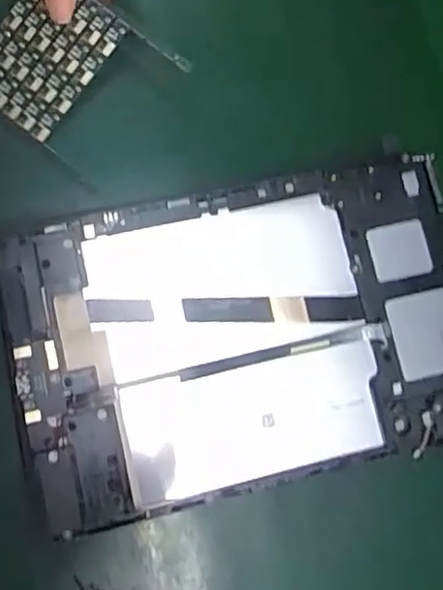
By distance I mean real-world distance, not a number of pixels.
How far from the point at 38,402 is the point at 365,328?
0.17m

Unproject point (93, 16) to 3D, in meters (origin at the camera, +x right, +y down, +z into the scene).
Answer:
(-0.069, -0.151, 0.321)

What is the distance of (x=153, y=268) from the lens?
32.8 centimetres

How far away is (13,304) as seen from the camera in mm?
311

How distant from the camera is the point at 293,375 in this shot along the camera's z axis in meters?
0.35

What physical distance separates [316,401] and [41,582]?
17.0 centimetres

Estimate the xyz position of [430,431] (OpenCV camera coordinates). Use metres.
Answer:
(0.102, 0.065, 0.361)

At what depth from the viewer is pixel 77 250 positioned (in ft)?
1.05

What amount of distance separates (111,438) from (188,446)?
38mm

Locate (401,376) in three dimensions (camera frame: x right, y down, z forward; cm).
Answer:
(8.9, 3.8, 35.9)

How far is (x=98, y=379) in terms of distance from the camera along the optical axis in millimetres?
321

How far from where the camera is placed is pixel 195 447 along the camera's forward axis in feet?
1.09

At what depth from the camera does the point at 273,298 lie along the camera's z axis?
34.6 cm

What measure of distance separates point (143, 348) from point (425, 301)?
0.15m

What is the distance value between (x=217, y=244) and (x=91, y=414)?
106mm

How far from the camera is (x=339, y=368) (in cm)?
35.2

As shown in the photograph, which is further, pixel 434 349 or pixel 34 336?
pixel 434 349

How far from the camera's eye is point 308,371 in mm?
349

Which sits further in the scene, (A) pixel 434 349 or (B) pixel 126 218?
(A) pixel 434 349

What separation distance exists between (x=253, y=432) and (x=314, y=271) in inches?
3.44
